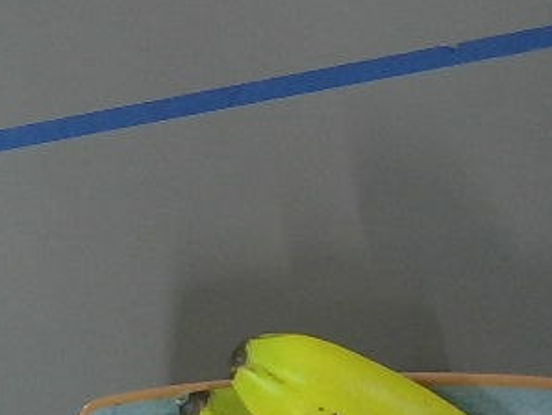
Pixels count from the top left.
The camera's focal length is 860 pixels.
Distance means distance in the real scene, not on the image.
**Question:** Pixel (x=49, y=332) is how far from pixel (x=139, y=167)?
**Answer:** 9.0 centimeters

**Question:** So how far is pixel (x=528, y=273) from pixel (x=467, y=139)?
**Answer:** 6.9 centimeters

**Question:** How far from the camera would you say pixel (x=528, y=273) is?
**Answer:** 41.4 centimeters

**Question:** What's the camera depth reading for pixel (x=139, y=167)?
**Answer:** 40.5 centimeters

**Question:** Along the viewing direction, how far away is pixel (x=491, y=141)?
**Answer:** 41.0 centimeters

**Question:** What is the distance between the camera and pixel (x=239, y=213)?
**Answer:** 40.8 centimeters

